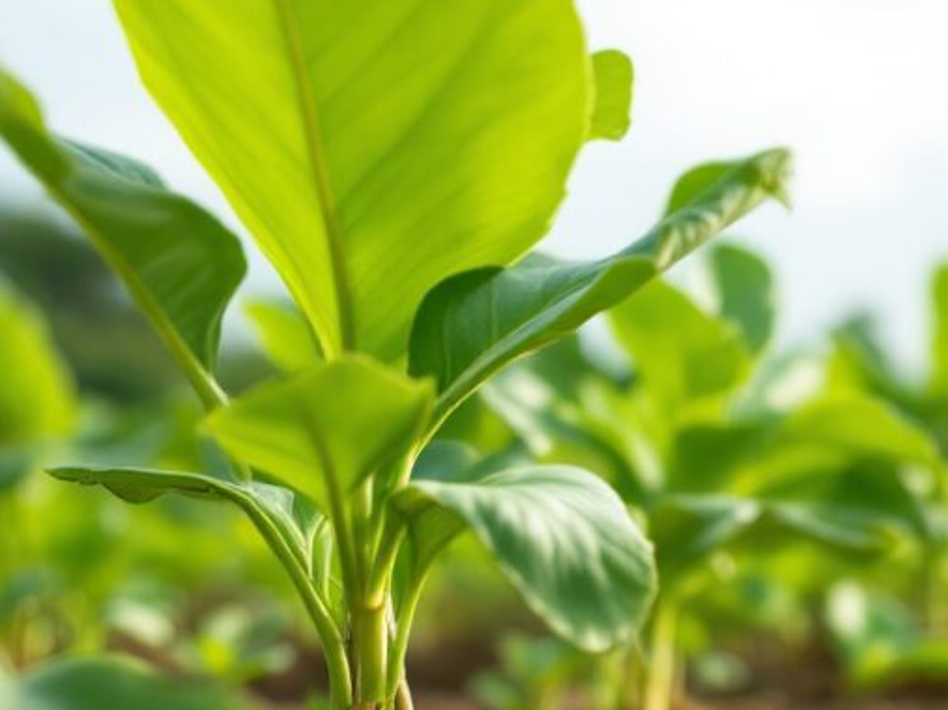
How far from the camera would you say the cassava plant at [700, 479] is?
0.808 m
How much distance separates the camera from the point at [307, 27]?
0.520 m
Roughly how far is the pale green new leaf at [574, 290] from the cassava plant at [700, 479] in the actual scene?
0.282 m
Find the depth of the point at [438, 71].
0.530 m
How far off is the point at [438, 71] from the point at [307, 27]?
0.032 m
